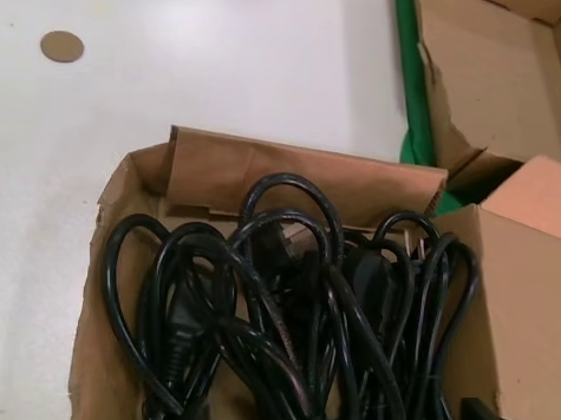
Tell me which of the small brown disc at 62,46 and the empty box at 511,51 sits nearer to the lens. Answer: the small brown disc
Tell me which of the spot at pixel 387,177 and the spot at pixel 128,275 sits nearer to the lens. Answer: the spot at pixel 128,275
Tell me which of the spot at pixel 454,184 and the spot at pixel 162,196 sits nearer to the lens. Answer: the spot at pixel 162,196
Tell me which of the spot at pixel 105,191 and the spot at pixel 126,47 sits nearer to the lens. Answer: the spot at pixel 105,191
